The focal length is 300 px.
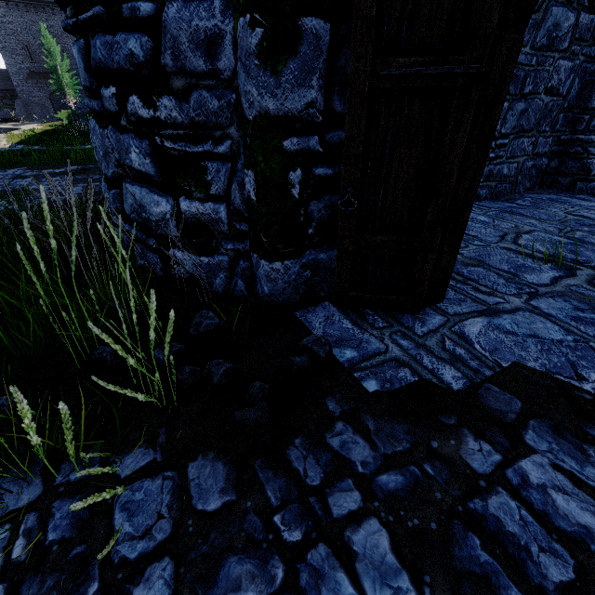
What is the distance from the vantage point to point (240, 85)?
207 centimetres

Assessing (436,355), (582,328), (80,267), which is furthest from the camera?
(80,267)

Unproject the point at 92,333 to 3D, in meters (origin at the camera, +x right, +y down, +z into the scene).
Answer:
(-1.68, 0.29, 2.44)

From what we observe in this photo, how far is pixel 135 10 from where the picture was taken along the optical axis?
2.29 m

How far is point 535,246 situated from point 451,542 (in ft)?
14.2

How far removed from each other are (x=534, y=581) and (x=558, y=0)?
7631 mm

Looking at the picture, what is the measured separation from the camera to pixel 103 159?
3316 mm

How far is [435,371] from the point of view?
221 centimetres

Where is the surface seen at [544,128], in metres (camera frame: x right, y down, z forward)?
(5.14, -3.51, 6.20)

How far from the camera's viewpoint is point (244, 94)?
2053 millimetres

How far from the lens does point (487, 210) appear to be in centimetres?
571

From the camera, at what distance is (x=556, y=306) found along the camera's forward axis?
2.93 metres

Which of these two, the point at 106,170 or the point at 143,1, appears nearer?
the point at 143,1

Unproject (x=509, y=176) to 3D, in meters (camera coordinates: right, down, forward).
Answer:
(4.52, -2.60, 6.36)

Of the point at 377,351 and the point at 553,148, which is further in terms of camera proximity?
the point at 553,148

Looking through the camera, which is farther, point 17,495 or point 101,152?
point 101,152

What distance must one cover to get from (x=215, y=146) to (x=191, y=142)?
0.72 feet

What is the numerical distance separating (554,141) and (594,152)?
82cm

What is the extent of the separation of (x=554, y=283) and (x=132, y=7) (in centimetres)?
474

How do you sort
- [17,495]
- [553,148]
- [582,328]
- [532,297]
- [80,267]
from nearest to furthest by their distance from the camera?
[17,495] → [582,328] → [532,297] → [80,267] → [553,148]

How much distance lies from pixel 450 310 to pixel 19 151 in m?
17.1

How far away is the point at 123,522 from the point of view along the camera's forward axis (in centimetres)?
141

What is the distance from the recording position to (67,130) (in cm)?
2234
